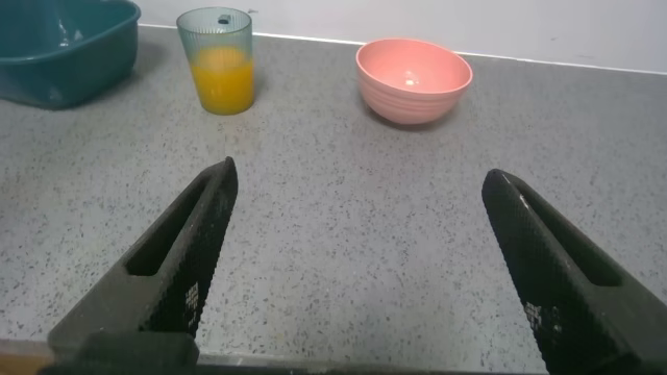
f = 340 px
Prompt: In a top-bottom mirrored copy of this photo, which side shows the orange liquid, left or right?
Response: Left

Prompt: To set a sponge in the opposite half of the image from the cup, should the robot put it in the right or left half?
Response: Right

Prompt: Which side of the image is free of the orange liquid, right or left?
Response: Right

